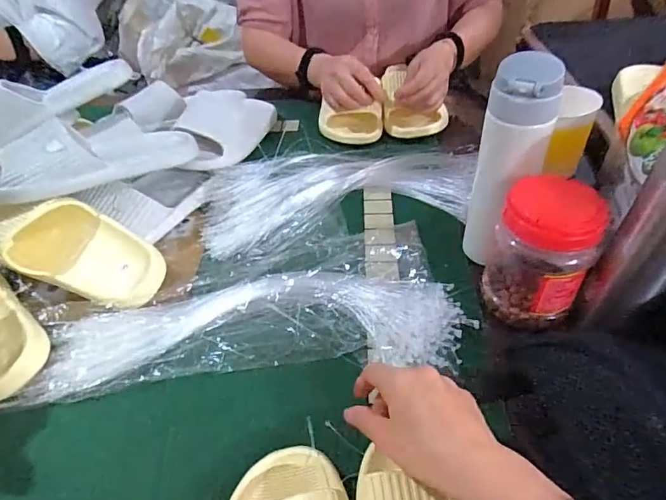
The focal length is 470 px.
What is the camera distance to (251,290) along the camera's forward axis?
0.506 meters

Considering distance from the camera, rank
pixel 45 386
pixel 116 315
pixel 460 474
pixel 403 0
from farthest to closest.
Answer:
pixel 403 0 → pixel 116 315 → pixel 45 386 → pixel 460 474

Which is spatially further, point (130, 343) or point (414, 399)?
point (130, 343)

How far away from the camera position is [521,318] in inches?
18.38

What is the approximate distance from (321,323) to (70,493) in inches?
10.16

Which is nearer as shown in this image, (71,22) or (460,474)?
(460,474)

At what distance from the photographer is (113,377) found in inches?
17.39

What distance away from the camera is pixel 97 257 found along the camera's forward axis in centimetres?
51.7

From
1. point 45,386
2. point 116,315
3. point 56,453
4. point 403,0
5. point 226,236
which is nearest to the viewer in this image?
point 56,453

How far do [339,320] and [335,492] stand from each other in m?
0.179

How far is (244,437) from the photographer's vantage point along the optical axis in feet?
1.350

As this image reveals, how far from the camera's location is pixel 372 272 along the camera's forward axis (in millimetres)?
505

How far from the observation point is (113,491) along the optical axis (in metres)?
0.375

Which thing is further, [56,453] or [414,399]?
[56,453]

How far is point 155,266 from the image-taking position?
0.517 meters

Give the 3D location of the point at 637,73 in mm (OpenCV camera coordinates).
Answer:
(367, -213, 560)

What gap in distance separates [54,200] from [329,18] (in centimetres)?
59.0

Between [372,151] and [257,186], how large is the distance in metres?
0.184

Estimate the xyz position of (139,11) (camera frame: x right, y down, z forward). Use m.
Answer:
(-0.894, -1.105, 2.155)

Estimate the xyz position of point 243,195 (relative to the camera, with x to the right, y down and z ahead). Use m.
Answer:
(-0.122, -0.074, 0.631)

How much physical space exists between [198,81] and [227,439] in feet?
6.438

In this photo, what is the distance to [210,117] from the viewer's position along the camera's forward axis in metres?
0.673

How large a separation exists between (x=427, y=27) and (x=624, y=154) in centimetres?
50.4
